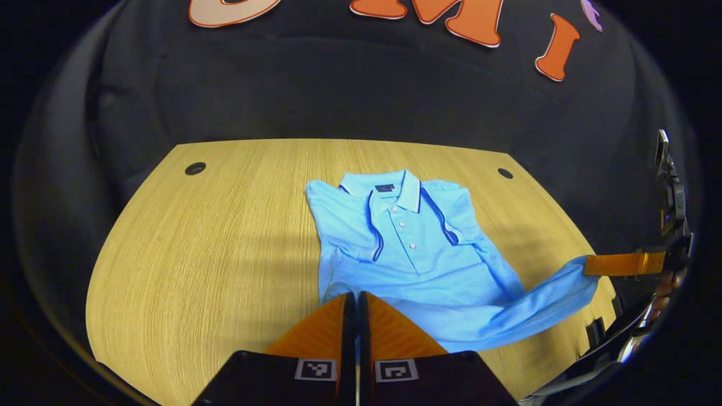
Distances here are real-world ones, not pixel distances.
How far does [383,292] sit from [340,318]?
195mm

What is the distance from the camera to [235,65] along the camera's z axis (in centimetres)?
37.6

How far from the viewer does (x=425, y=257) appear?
1.139ft

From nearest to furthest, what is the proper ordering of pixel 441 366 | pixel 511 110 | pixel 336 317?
pixel 441 366 → pixel 336 317 → pixel 511 110

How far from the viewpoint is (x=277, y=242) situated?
33.8cm

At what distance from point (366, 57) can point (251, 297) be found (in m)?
0.55

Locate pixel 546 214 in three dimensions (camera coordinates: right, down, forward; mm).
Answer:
(509, 36, 479)

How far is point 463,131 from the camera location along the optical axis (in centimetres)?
60.9

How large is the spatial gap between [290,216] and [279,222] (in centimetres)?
2.2

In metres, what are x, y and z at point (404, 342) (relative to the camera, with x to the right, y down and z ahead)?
(0.021, 0.074, 0.088)

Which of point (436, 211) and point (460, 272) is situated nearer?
point (460, 272)

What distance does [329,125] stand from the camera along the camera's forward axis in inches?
21.98

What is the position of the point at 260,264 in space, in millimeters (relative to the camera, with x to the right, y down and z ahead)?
(-147, 102, 302)

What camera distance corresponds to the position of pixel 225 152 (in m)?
0.53

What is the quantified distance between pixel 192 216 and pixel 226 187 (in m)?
0.10

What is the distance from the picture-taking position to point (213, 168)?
46.7 cm

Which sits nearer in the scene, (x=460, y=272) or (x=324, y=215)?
(x=460, y=272)

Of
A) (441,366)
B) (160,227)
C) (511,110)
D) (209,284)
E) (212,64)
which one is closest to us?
(441,366)

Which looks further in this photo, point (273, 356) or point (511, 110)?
point (511, 110)

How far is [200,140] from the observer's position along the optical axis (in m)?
0.52

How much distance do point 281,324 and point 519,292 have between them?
1.179ft

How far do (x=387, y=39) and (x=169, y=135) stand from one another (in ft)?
2.13

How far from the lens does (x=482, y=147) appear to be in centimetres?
66.7
